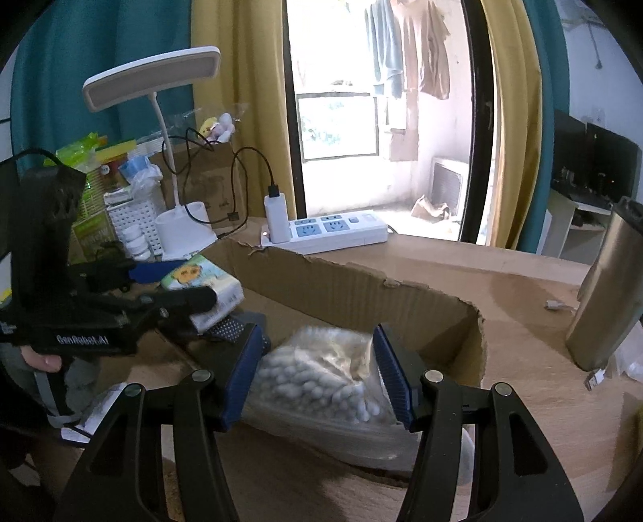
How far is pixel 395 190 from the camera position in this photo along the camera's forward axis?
2300 millimetres

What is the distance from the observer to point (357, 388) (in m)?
0.10

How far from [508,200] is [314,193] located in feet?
5.75

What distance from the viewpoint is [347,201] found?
228.3cm

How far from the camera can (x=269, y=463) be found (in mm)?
129

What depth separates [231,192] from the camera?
1.410 ft

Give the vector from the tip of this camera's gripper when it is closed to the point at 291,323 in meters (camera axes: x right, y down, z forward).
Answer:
(-0.027, 0.024, 0.112)

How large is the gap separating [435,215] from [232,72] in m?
2.04

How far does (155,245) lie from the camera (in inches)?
14.72

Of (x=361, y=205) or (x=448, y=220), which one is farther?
(x=361, y=205)

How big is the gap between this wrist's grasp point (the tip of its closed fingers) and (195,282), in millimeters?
107

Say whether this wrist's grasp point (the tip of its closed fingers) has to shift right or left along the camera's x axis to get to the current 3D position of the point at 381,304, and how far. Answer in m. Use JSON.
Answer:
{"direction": "right", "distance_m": 0.050}

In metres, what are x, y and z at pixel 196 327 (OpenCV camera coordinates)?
(-0.084, 0.045, 0.153)

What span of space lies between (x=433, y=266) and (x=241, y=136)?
0.44 meters

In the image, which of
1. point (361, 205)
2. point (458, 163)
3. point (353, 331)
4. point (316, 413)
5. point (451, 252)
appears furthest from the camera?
point (361, 205)

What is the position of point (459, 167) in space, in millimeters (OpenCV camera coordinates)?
(1235, -832, 1785)

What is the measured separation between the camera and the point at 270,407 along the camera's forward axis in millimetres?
109

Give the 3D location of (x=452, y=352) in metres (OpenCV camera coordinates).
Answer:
(0.108, 0.072, 0.169)

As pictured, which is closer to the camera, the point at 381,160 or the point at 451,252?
the point at 451,252

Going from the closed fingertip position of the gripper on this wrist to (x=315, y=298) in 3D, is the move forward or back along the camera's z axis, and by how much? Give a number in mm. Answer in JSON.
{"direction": "forward", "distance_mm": 100}

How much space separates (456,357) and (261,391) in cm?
14.6

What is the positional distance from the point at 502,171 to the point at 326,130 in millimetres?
1749

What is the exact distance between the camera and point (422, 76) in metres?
1.09

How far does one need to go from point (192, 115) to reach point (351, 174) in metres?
1.96

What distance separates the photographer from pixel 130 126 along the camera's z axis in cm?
42.1

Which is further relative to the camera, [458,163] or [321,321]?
[458,163]

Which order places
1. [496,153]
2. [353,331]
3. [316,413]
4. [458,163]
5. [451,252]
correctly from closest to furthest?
[316,413] < [353,331] < [451,252] < [496,153] < [458,163]
